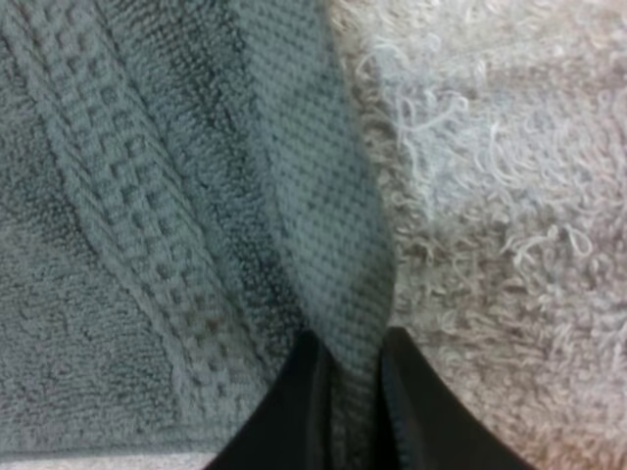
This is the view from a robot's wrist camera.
Q1. For this image, determine the depth of the spot at column 412, row 249. Roughly is fine. Reply in plain English.
A1. Roughly 112 mm.

Q2. Distance of the spot at column 482, row 252 from the lens? Roughly is fine. Reply in plain English.
A2. That's 107 mm.

Q3. Is the camera closer to the spot at column 458, row 435 than to the spot at column 462, row 144? Write 1 for yes and 0 for no.
A3. 1

Q4. Pick the nearer of the spot at column 115, row 52 and the spot at column 583, row 145. Reply in plain English.
A4. The spot at column 583, row 145 sits closer.

Q5. Estimate how far from the lens the spot at column 176, row 269 is. Roughly is fine. Reply in plain English.
A5. Looks like 131 mm.

Q6. how far is the spot at column 482, row 252 from the spot at column 462, row 144 in real life
Roughly is fine. Reply in plain English.
A6. ~20 mm

